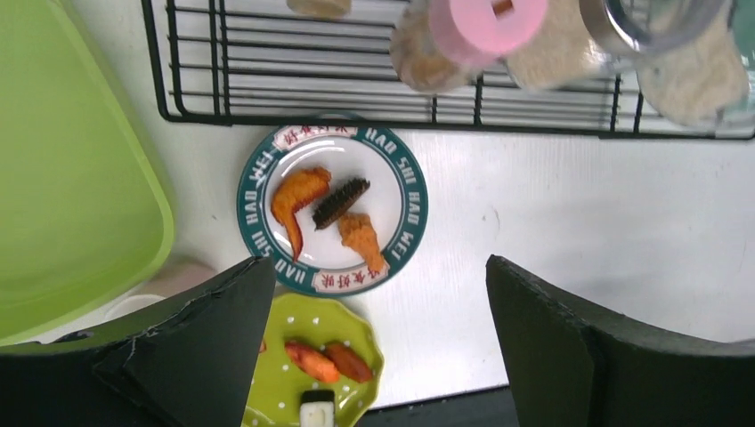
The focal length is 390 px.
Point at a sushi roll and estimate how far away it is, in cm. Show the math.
Location: (318, 399)
Endpoints: (300, 408), (334, 408)
Span in the image = 334 - 300 = 34 px
True span ~ 3.9 cm
Depth = focal length * true span / span in the image = 390 * 3.9 / 34 = 44.7 cm
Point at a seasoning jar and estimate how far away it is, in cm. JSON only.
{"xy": [454, 35], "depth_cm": 17.6}
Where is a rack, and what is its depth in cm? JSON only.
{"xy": [268, 66], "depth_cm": 38.7}
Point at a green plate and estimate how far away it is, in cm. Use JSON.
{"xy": [312, 320], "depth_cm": 44.9}
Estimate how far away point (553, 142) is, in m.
0.449
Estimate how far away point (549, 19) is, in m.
0.215
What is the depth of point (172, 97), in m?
0.383
